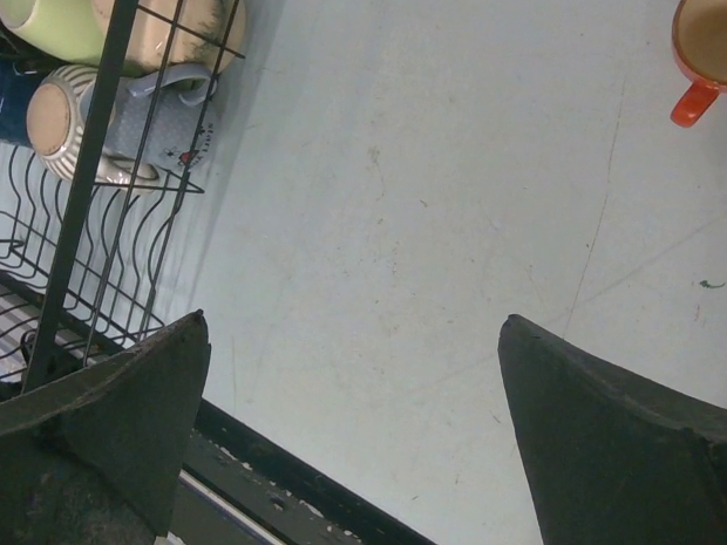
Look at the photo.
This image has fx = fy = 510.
1. Using camera axes x right, y down, z forward, what displacement in mm would take the gripper's fingertips to the handle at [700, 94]?
(176, -103, 105)
